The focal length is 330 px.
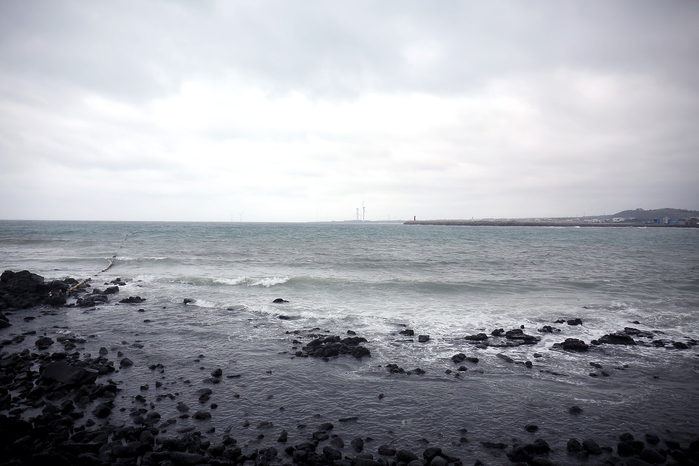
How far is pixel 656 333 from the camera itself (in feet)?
45.4

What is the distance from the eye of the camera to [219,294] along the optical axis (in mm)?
20344

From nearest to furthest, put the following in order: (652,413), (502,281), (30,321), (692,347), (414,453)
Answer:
(414,453) < (652,413) < (692,347) < (30,321) < (502,281)

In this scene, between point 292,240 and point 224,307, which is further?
point 292,240

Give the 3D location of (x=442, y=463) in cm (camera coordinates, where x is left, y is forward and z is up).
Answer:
(-167, 599, -415)

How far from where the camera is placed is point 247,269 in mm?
29406

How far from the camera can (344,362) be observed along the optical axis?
34.9 feet

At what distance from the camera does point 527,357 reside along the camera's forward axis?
11.3 meters

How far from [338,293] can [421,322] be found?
7.22 metres

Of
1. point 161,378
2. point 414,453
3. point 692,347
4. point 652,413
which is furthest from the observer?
point 692,347

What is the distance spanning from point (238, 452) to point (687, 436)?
30.5 feet

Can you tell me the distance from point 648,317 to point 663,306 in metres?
2.97

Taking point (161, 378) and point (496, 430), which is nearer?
point (496, 430)

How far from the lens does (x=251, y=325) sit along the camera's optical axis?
14.4m

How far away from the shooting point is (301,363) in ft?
34.6

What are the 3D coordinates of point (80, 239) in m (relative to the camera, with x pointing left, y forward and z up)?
(48.30, 59.78, -1.18)

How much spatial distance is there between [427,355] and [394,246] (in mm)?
41717

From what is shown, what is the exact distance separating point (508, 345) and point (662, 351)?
208 inches

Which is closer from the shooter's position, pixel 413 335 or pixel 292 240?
pixel 413 335

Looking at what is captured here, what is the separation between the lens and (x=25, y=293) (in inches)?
714

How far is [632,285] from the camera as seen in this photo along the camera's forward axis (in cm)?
2284

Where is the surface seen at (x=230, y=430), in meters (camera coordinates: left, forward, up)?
(2.53, 7.07, -4.19)

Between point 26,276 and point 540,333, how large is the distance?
2765 cm
